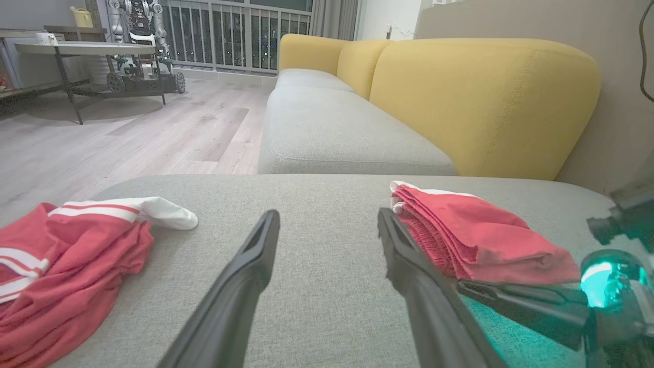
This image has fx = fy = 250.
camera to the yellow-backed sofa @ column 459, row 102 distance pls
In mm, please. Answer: 784 millimetres
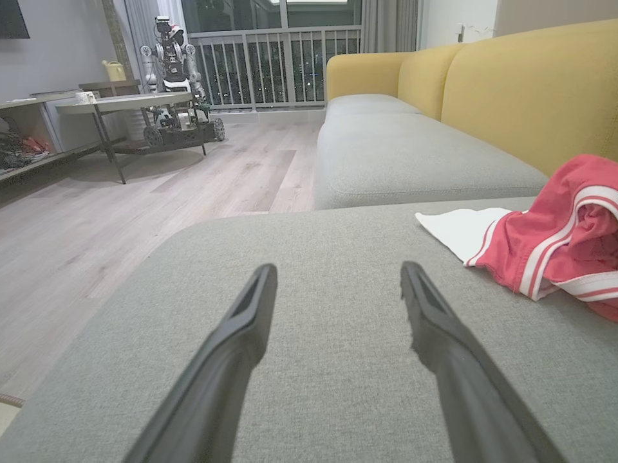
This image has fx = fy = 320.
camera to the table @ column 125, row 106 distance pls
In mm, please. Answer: 1934 millimetres
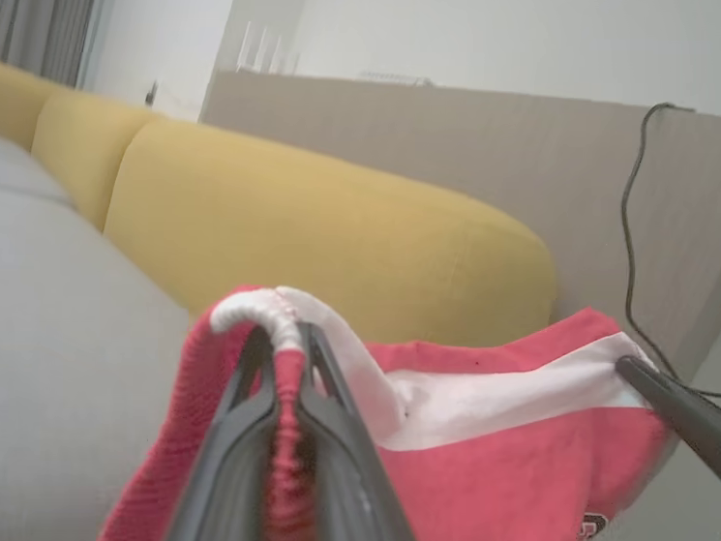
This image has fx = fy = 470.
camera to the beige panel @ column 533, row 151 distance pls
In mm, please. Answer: 859 millimetres
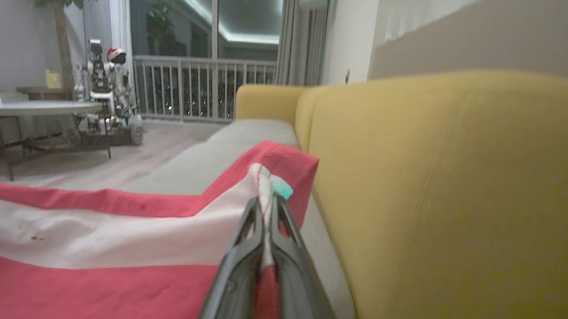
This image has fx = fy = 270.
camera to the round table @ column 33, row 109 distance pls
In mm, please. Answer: 1571 millimetres
